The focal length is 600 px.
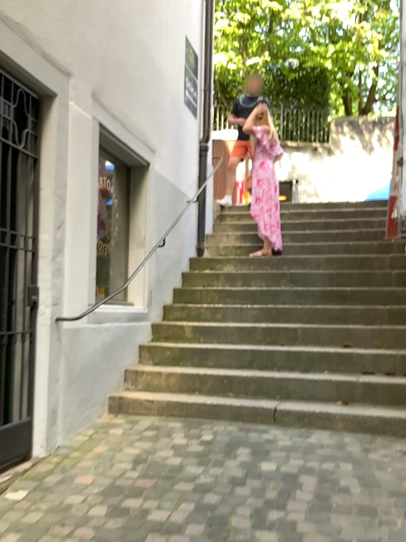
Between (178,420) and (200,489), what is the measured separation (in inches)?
43.4

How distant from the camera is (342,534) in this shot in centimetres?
248

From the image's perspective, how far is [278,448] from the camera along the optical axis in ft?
11.5

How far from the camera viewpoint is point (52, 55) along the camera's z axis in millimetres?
3556

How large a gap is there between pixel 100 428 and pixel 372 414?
1.83 meters

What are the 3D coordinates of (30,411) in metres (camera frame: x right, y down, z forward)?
(-1.00, 0.82, 3.49)

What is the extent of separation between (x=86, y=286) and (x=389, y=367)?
90.3 inches

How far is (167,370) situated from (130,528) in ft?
7.24

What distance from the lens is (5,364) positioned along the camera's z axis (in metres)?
3.42

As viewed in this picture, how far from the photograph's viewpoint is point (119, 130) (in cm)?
477

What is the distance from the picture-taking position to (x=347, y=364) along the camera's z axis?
449 centimetres

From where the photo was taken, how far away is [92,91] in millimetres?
4163

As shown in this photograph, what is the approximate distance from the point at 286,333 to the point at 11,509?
273 centimetres

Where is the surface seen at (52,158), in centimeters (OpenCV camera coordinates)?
(-89, -66, 361)

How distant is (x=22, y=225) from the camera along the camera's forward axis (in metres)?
3.52

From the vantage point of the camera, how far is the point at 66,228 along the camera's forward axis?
374cm

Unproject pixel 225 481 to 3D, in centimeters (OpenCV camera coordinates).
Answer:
(12, 109, 305)

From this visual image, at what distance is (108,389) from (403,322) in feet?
8.02
